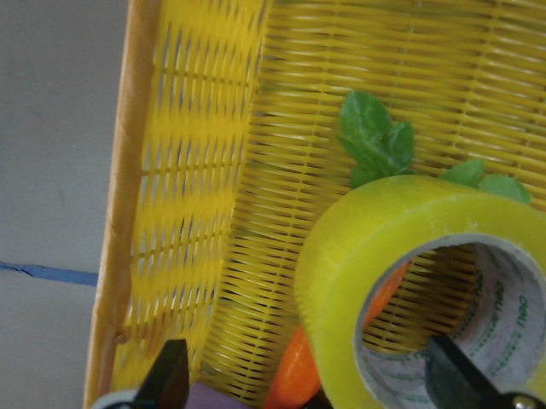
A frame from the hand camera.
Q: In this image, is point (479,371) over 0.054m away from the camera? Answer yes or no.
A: yes
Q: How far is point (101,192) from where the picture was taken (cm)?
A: 26.1cm
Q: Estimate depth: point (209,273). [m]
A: 0.234m
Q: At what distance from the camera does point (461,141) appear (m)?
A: 0.195m
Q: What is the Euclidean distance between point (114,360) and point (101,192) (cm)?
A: 11.2cm
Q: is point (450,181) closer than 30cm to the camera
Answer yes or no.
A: yes
